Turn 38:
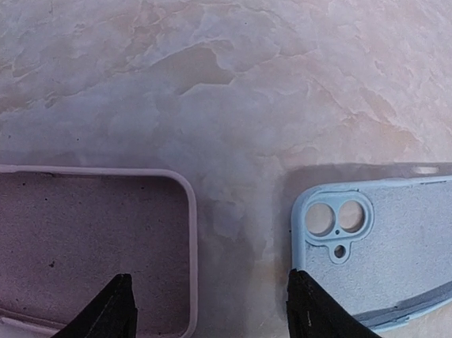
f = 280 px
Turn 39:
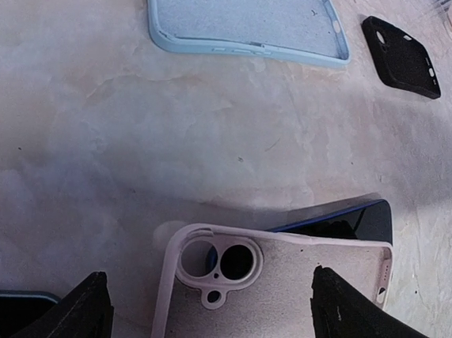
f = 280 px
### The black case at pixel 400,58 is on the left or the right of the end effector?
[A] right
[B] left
A

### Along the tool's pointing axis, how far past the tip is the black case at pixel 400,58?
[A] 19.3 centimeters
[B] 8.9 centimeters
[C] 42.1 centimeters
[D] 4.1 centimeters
A

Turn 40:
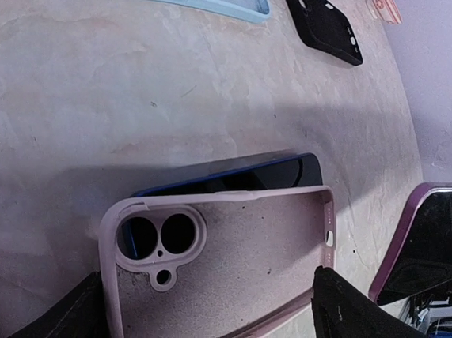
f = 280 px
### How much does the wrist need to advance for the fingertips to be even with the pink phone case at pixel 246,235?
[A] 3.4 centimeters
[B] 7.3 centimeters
A

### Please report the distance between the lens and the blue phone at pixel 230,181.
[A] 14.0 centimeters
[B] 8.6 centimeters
A

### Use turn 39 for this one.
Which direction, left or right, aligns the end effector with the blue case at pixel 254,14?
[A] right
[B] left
A

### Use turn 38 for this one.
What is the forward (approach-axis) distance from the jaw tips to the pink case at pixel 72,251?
1.5 centimeters

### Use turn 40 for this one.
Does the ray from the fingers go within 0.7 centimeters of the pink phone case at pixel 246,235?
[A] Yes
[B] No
B

